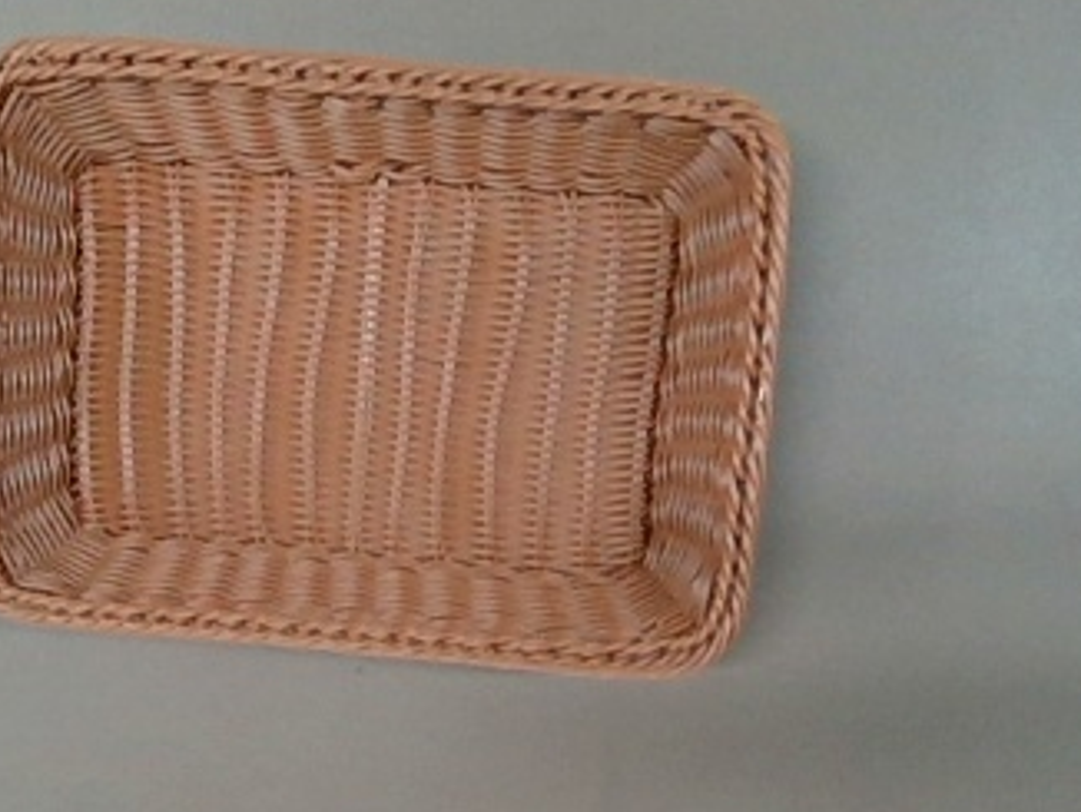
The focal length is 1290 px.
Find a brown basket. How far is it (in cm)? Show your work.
Position in the image: (373, 71)
Opposite edges: (335, 650), (384, 62)
Size in the image = sqrt((384 - 335)^2 + (650 - 62)^2) = 590 px
Physical size: about 24.7 cm
Distance = focal length * physical size / size in the image = 1290 * 24.7 / 590 = 54.0 cm
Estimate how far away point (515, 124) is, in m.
0.54
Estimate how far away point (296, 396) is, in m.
0.60
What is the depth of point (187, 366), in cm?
60.3
